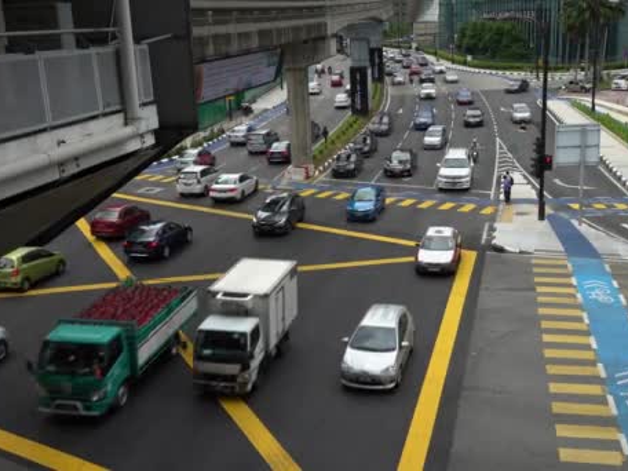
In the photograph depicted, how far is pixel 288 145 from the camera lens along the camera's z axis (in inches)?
2263

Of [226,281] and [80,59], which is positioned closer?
[80,59]

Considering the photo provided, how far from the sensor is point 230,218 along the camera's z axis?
41.5m

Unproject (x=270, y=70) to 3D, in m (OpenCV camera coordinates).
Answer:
(-2.56, -9.74, 45.75)

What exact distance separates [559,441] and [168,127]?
1157cm

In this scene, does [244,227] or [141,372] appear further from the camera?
[244,227]

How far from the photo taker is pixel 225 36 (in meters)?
36.7

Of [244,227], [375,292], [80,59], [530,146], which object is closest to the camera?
[80,59]

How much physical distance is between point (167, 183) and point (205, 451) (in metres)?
35.0

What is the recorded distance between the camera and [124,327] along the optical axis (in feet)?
66.2

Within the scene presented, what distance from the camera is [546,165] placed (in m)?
37.4

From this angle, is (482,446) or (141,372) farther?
(141,372)

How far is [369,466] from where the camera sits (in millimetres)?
17206

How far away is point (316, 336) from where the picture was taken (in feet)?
81.5

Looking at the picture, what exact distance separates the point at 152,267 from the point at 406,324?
1424 cm

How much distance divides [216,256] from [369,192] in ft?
33.9

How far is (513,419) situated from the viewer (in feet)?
62.3

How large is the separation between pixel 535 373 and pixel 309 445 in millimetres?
7152

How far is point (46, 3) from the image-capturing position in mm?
17476

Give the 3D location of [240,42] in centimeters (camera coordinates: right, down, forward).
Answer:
(-364, -956, 3824)

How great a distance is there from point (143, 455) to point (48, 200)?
6793 millimetres

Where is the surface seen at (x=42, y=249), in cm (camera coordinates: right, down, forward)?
(-1090, 58, 3128)

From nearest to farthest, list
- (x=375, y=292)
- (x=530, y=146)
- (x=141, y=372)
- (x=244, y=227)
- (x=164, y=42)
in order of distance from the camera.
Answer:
(x=164, y=42) → (x=141, y=372) → (x=375, y=292) → (x=244, y=227) → (x=530, y=146)
